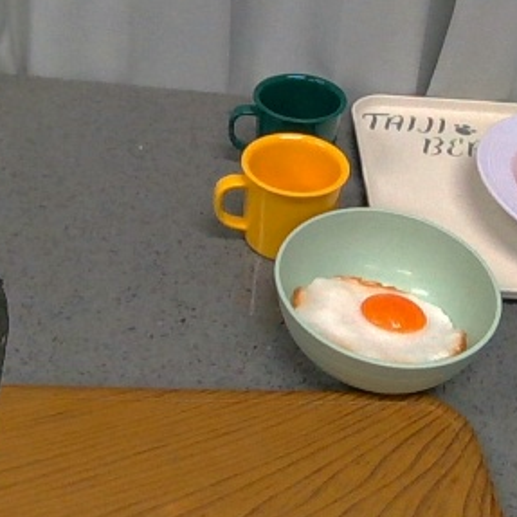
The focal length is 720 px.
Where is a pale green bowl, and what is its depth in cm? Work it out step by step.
Location: (388, 298)
Edges: (308, 222), (459, 372)
Apparent size = sqrt((459 - 308)^2 + (372 - 222)^2) = 213 px
Actual size ≈ 13.6 cm
Distance = focal length * actual size / apparent size = 720 * 13.6 / 213 = 46.0 cm
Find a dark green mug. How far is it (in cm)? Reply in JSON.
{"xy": [299, 110], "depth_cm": 61.8}
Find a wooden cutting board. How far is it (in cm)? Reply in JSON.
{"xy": [218, 490], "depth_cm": 36.0}
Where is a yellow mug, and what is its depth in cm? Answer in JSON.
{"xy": [287, 191], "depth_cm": 48.9}
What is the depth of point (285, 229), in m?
0.504
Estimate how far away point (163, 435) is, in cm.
38.6
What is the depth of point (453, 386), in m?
0.441
